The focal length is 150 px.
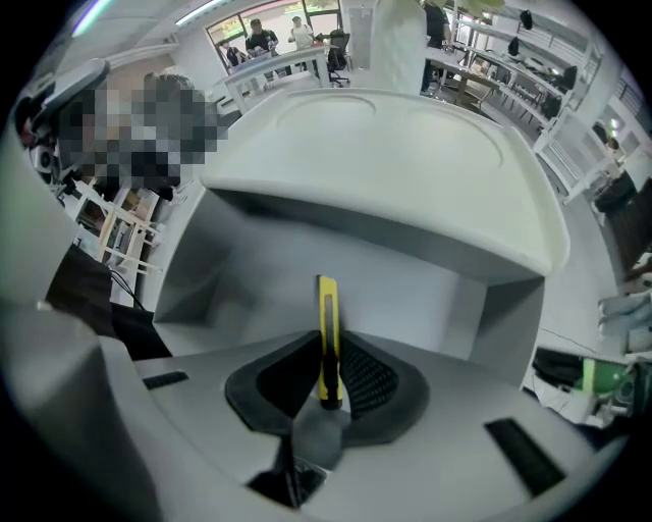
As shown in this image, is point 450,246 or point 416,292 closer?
point 450,246

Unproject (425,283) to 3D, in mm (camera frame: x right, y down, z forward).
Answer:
(70, 20, 102)

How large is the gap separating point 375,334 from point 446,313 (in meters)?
0.056

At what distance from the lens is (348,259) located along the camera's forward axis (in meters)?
0.115

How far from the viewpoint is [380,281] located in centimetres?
10.8

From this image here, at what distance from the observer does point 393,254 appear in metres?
0.110

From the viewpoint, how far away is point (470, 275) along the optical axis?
0.294 feet

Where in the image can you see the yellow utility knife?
(326, 331)

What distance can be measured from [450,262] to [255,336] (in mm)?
158

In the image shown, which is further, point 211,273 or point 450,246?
point 211,273

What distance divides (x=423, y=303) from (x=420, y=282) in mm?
15

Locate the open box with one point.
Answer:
(255, 275)

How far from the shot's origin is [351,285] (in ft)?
0.362

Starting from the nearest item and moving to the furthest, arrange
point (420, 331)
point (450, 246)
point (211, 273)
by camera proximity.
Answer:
point (450, 246) → point (420, 331) → point (211, 273)

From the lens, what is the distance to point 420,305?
9.9 cm

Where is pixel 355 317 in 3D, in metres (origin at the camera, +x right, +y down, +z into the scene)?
(0.017, 0.044, 0.105)

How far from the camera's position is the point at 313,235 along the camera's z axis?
124mm

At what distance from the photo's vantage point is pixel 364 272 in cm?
11.1
